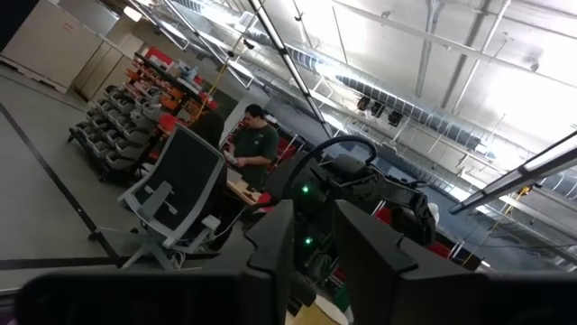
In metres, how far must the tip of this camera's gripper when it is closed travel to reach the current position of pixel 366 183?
0.350

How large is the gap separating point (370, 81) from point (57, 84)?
13.965ft

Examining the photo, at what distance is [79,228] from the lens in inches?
76.17

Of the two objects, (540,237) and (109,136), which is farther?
(540,237)

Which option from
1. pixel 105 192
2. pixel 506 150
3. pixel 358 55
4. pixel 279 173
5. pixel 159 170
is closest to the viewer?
pixel 279 173

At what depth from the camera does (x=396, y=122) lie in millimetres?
4098

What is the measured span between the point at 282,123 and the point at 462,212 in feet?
10.281

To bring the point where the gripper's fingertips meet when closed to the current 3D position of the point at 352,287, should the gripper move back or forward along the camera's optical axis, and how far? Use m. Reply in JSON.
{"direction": "back", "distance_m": 0.024}

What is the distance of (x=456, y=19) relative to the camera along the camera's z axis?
227.0 centimetres

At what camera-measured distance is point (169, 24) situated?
16.025 feet

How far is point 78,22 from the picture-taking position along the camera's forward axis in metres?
3.901

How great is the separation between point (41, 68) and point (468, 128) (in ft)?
17.551

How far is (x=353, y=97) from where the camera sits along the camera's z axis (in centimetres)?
436.1

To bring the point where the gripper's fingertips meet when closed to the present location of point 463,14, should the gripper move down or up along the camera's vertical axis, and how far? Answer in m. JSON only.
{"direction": "up", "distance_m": 1.162}

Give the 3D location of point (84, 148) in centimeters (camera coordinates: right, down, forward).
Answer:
(-207.7, -16.7, 291.3)

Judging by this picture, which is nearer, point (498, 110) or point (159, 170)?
point (159, 170)

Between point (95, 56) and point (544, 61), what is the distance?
5.412 meters

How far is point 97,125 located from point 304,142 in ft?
9.475

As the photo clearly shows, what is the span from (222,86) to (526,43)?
166.17 inches

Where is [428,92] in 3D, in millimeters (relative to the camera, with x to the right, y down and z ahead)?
(1566, -820, 3287)

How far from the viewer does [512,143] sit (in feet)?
9.811

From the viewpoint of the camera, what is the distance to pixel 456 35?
2395mm

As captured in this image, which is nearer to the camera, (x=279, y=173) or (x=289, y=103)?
(x=279, y=173)

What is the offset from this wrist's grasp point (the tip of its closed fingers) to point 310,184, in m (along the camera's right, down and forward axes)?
(0.018, 0.008, 0.297)

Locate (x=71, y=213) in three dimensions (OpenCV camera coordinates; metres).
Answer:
(-1.530, 0.339, 2.020)

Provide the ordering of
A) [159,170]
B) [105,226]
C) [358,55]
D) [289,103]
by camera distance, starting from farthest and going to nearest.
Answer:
[289,103] > [358,55] > [105,226] > [159,170]

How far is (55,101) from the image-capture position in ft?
12.487
